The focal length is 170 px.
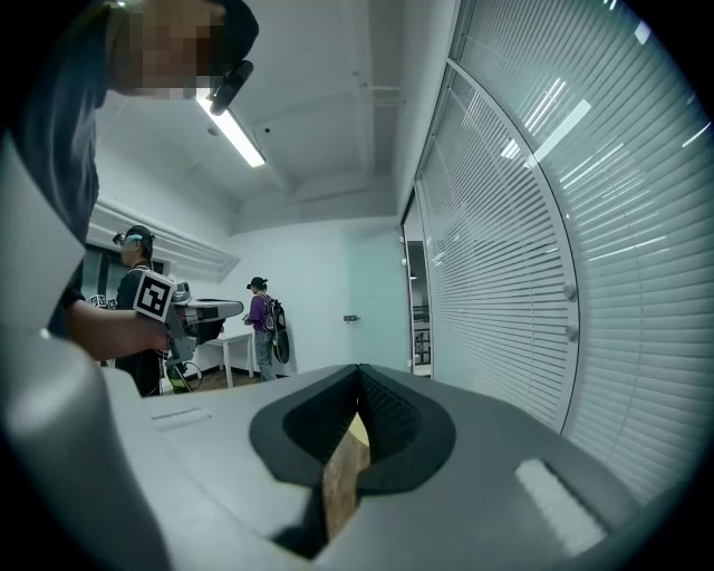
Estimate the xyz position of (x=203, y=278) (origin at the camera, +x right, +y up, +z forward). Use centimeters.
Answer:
(-262.4, 5.7, 222.8)

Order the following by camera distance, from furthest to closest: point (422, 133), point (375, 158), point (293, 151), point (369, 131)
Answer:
point (375, 158)
point (293, 151)
point (369, 131)
point (422, 133)

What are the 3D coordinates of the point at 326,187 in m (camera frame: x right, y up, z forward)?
(-0.573, 1.589, 2.613)

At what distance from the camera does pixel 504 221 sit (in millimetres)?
507

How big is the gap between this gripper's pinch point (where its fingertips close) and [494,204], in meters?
0.80

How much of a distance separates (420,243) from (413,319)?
1198 mm

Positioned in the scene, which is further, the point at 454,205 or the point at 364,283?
the point at 364,283

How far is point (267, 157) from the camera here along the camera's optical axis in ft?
6.05

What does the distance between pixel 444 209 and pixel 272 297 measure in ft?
8.09

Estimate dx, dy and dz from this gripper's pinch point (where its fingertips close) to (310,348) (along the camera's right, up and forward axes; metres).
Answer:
(-0.694, -0.896, 2.141)

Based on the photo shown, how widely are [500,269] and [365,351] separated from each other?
1.95 m

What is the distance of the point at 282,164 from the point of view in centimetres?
222.3

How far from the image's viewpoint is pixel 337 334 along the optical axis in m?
2.23

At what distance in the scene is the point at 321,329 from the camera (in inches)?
89.14

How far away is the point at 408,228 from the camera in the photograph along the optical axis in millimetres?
2427

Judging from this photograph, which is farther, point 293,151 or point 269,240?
point 269,240

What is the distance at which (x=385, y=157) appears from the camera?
226.2 cm

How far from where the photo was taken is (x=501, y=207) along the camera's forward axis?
1.674 ft

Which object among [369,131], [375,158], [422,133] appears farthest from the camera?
[375,158]

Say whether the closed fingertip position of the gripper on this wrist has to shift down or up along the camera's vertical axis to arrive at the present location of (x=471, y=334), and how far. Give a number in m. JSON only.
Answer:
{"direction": "down", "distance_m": 0.221}

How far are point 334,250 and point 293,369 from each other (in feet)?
6.11

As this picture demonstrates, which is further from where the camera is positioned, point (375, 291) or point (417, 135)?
point (375, 291)

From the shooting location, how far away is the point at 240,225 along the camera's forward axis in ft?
8.81

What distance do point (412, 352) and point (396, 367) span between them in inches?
11.31

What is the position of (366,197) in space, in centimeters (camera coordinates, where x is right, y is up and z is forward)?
(10.0, 133.2, 251.7)

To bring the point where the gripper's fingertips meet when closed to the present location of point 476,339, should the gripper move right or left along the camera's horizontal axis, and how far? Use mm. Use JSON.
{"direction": "right", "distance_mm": 588}

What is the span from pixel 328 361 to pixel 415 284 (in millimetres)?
1745
